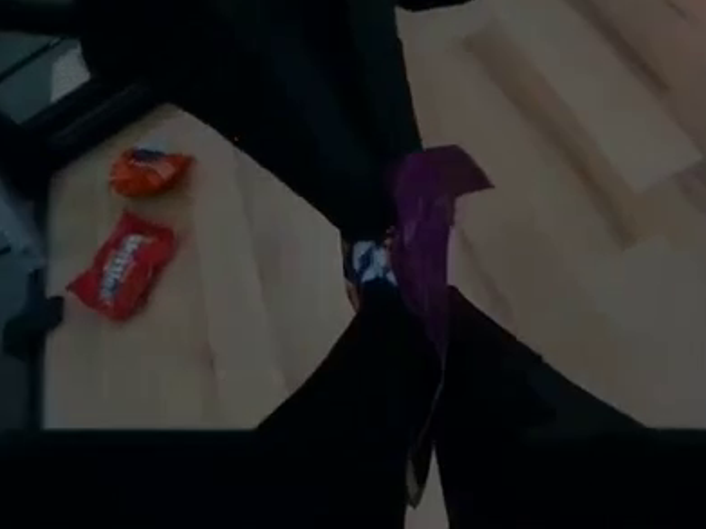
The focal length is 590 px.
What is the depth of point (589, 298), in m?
0.307
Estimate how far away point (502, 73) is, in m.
0.401
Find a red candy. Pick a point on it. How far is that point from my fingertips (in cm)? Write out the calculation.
Where the fingertips would meet: pixel (418, 308), depth ≈ 10.9 cm
Red candy: pixel (111, 287), depth ≈ 44.5 cm
Forward = object depth - fingertip depth = 44.5 - 10.9 = 33.6 cm
Right of the fingertips ≈ -20.2 cm
Down from the fingertips ≈ 4.2 cm
Distance = √(forward² + right² + down²) = √(33.6² + (-20.2)² + 4.2²) = 39.4 cm
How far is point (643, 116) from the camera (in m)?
0.343
